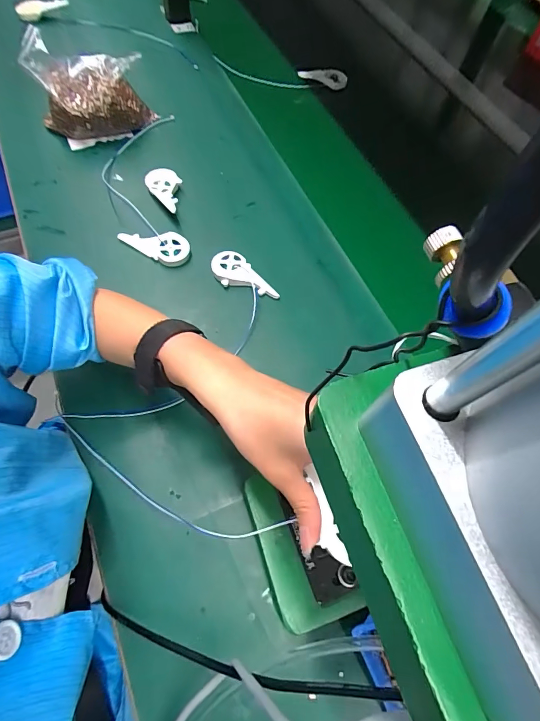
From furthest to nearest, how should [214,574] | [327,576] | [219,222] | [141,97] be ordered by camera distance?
[141,97] > [219,222] > [214,574] > [327,576]

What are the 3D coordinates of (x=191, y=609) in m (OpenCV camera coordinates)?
(-0.069, 0.219, 0.336)

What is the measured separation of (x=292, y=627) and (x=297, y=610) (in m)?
0.012

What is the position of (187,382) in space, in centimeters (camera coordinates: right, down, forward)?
(-5.5, 1.5, 25.2)

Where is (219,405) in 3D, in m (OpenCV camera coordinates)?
(-0.032, 0.028, 0.238)

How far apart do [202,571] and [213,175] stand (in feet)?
1.728

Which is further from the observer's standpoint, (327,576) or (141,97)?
(141,97)

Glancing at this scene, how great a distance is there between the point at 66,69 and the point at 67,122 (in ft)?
0.268

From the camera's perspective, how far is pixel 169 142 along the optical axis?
614 mm

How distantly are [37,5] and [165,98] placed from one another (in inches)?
16.27

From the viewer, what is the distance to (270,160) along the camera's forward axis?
1.954 ft

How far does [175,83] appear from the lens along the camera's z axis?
68.4cm

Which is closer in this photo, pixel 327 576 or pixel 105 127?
pixel 327 576

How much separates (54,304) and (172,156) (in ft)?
1.299

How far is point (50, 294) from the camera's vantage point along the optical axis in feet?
0.957

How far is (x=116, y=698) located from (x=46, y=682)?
198 millimetres

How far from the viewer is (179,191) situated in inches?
21.63

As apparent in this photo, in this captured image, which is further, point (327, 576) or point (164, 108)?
point (164, 108)

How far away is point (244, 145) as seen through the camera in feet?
2.036

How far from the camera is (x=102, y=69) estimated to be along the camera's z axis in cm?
57.6

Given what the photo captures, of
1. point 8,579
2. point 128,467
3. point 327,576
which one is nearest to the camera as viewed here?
point 8,579

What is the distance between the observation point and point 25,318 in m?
0.275

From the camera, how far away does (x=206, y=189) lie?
565 mm
